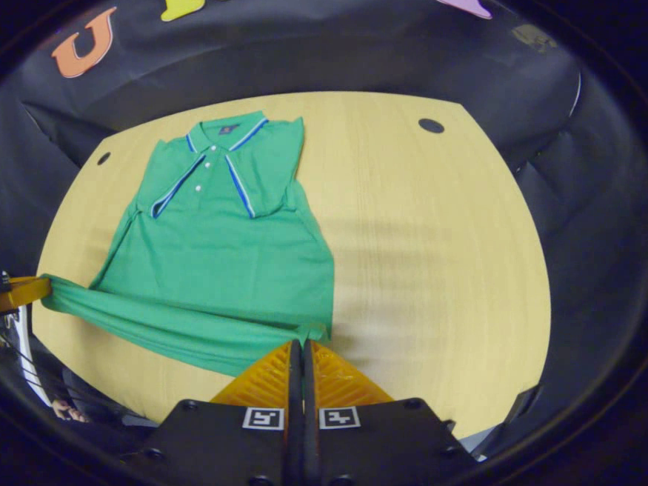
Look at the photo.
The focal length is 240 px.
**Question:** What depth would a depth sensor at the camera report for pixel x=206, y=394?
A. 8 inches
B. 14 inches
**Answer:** A

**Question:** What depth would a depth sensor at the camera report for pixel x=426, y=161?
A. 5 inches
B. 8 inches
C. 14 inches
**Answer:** C

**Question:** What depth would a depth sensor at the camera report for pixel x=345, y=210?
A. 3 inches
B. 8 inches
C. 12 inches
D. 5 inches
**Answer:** C

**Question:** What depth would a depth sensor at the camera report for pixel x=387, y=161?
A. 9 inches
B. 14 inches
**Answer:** B

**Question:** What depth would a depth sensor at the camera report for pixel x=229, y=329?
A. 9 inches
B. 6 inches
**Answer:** A

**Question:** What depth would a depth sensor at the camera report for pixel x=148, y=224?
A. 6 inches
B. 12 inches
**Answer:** B

